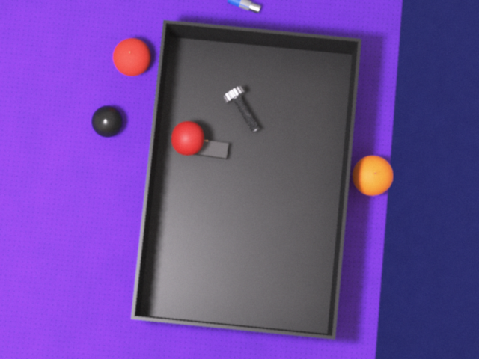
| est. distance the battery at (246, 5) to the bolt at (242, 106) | 0.22 metres |
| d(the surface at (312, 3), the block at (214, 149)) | 0.38 metres |
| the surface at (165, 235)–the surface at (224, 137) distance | 0.24 metres |
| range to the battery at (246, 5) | 2.26 metres |
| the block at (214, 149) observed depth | 2.22 metres |
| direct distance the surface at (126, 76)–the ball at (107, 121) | 0.13 metres |
